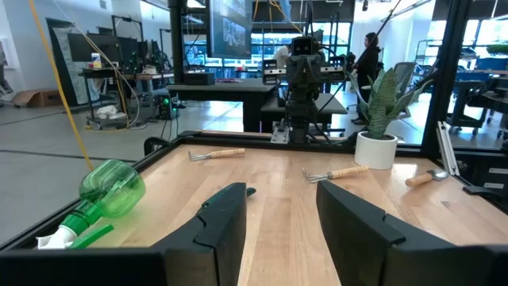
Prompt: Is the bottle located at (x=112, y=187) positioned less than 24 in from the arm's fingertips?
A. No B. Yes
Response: B. Yes

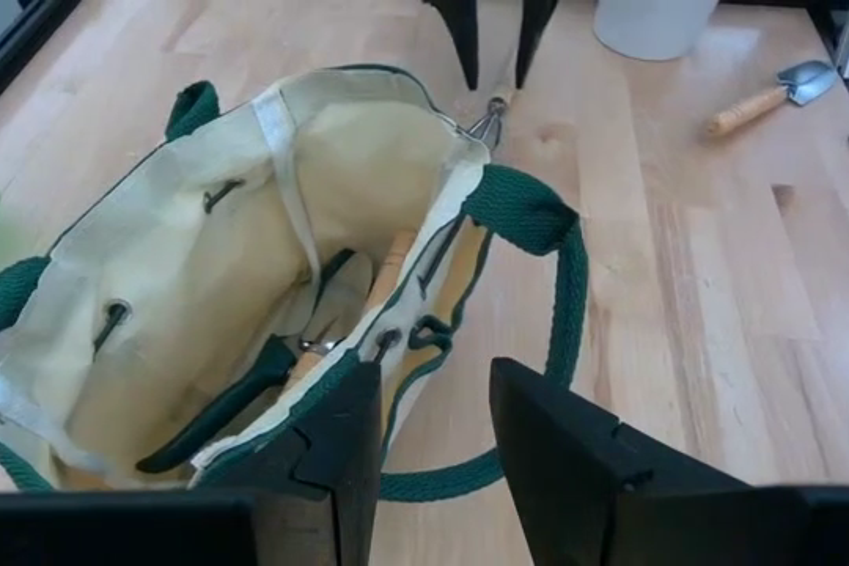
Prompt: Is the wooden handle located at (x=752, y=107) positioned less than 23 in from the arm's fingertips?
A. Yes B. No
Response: A. Yes

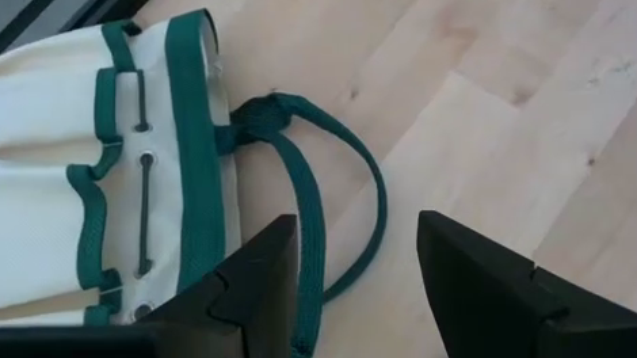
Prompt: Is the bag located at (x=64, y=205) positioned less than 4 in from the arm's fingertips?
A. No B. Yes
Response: A. No

